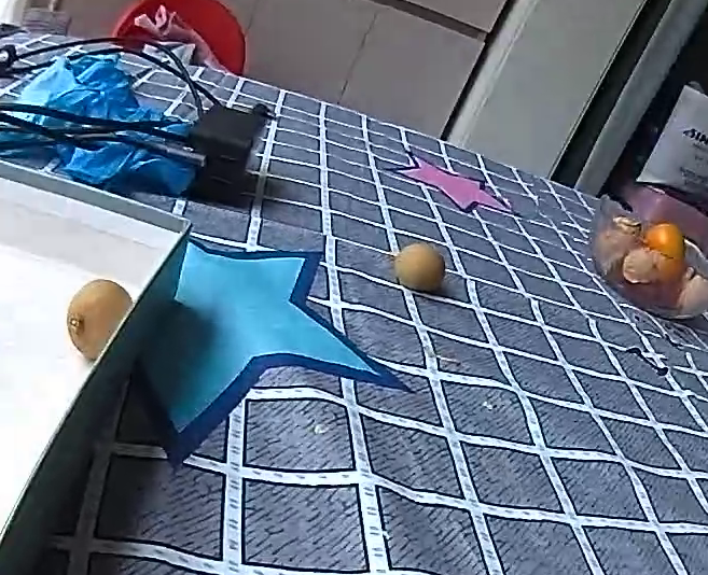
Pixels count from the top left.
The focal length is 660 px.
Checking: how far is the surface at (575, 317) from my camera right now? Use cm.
Approximately 40.0 centimetres.
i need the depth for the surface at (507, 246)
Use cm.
Approximately 48.1 centimetres.
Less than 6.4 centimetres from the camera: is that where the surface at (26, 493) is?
Nope.
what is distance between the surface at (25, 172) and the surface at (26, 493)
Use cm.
Approximately 17.0 centimetres.
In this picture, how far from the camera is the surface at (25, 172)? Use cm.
Approximately 25.4 centimetres.
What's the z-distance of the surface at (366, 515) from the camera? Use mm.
Approximately 196 millimetres.
